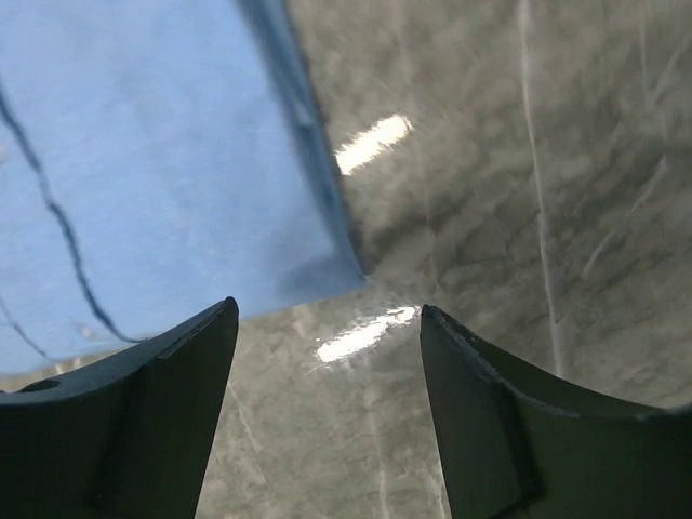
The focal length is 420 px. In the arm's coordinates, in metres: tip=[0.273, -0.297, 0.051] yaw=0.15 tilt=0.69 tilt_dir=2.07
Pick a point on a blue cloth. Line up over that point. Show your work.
Blue cloth: at (164, 114)
Spot straight below the gripper: (347, 291)
Offset right in the picture ≈ -0.066 m
Offset up in the picture ≈ 0.069 m
Picture right, in the arm's axes = (cos(yaw), sin(yaw)) = (cos(0.15), sin(0.15)) = (0.989, 0.149)
Picture up, in the arm's axes = (-sin(yaw), cos(yaw)) = (-0.149, 0.989)
Move = offset right × picture right + offset up × picture up = -0.066 × (0.989, 0.149) + 0.069 × (-0.149, 0.989) = (-0.076, 0.058) m
Target = tip + move = (0.273, -0.297) + (-0.076, 0.058) = (0.197, -0.239) m
Length of the move = √((-0.076)² + 0.058²) = 0.096 m
Already lined up (within 0.02 m)? 0.096 ≥ 0.02, so no
